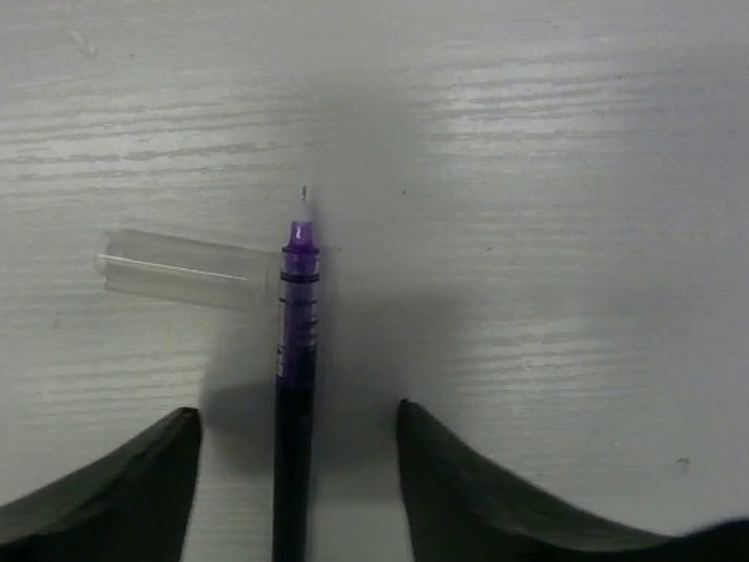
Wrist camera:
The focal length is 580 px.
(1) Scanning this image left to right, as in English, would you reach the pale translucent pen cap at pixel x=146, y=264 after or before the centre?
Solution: Before
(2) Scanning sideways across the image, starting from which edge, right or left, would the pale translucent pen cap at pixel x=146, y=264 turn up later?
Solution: Right
